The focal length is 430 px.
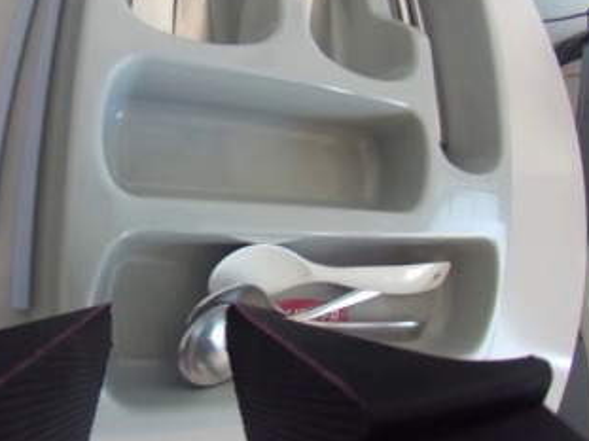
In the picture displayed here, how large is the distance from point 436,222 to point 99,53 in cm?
14.2

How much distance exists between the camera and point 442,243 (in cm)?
19.8

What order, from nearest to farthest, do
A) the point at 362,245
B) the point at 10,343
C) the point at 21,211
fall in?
the point at 10,343, the point at 21,211, the point at 362,245

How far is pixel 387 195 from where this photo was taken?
0.178 m

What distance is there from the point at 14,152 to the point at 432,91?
0.549ft

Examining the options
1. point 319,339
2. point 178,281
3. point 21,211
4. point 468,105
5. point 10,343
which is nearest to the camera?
point 10,343

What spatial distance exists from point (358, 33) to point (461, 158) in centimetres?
8.0

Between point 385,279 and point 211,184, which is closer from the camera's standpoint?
point 211,184

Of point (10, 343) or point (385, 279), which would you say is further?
point (385, 279)

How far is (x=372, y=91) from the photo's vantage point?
0.506 feet

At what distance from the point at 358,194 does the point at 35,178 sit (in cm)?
12.9

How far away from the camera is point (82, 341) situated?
76 millimetres

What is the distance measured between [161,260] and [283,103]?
0.071m

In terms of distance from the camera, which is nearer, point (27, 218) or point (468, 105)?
point (27, 218)

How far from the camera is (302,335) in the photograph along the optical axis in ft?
0.257

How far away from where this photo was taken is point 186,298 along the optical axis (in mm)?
155

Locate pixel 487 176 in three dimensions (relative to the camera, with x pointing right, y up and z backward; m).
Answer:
(0.096, 0.019, -0.195)

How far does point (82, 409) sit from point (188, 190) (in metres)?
0.091

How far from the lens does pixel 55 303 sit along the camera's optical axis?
10.5cm

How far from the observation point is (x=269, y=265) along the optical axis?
0.540ft

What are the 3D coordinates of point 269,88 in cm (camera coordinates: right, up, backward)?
(-0.7, 4.4, -13.9)

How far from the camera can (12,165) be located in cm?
12.6

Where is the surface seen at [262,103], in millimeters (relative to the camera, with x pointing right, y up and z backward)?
(-10, 41, -149)
